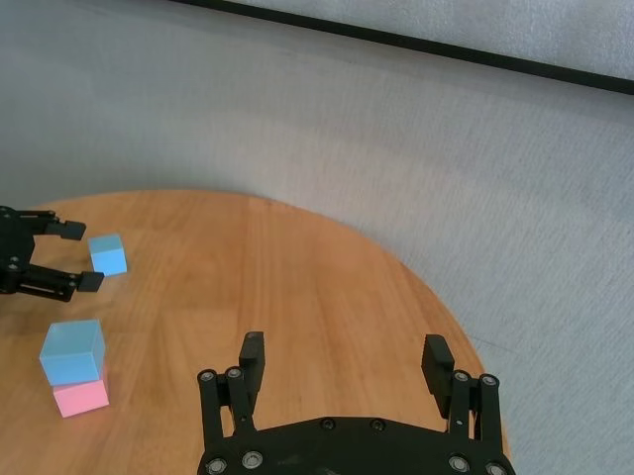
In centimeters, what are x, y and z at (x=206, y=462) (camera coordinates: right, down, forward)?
(-2.8, 5.7, 10.0)

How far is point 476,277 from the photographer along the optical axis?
0.521 metres

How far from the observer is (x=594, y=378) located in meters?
0.523

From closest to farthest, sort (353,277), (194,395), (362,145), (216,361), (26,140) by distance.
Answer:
(194,395) → (216,361) → (353,277) → (362,145) → (26,140)

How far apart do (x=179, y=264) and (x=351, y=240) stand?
21.7cm

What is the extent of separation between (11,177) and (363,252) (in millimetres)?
787

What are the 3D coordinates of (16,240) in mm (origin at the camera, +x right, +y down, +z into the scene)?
(-246, 1, 316)

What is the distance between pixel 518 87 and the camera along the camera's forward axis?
15.78 inches

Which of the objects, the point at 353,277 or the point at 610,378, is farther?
the point at 610,378

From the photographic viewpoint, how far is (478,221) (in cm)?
48.4

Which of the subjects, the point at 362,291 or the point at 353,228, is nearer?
the point at 362,291

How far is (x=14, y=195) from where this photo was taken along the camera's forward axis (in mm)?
843

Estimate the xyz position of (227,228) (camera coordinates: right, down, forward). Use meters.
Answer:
(-0.116, -0.015, 0.509)

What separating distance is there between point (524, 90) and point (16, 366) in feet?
1.727

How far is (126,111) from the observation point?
2.031 feet

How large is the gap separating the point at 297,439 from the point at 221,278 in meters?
0.337

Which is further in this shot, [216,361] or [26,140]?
[26,140]

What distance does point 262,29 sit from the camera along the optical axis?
474 mm

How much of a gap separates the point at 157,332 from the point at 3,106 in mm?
667

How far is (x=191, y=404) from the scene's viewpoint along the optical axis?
300mm

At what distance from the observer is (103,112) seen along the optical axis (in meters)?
0.638

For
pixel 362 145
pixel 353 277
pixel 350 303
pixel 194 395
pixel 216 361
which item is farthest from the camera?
pixel 362 145

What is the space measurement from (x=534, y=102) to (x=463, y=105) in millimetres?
70
